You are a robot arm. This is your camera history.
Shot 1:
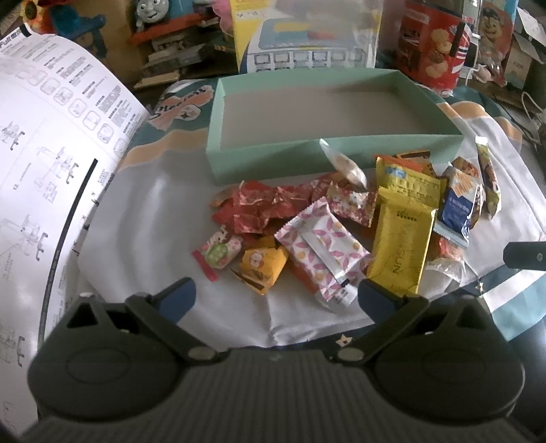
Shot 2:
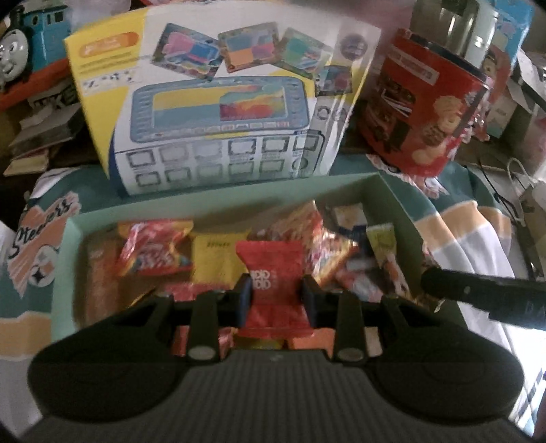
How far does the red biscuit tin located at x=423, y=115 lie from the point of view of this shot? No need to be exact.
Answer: 310 mm
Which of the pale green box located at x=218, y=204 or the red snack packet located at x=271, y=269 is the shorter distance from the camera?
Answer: The red snack packet
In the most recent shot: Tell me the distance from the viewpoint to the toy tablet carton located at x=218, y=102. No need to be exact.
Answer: 236 mm
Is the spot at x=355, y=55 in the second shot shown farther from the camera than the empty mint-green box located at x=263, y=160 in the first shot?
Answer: No
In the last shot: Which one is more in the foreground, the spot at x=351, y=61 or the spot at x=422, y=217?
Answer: The spot at x=351, y=61
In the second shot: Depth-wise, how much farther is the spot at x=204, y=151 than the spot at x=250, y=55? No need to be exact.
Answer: 84 mm
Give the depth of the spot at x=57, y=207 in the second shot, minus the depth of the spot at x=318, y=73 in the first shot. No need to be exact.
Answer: -164 mm
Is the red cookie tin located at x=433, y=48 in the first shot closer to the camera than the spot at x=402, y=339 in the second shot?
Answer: No
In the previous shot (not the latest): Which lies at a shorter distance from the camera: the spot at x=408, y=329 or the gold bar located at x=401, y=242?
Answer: The spot at x=408, y=329
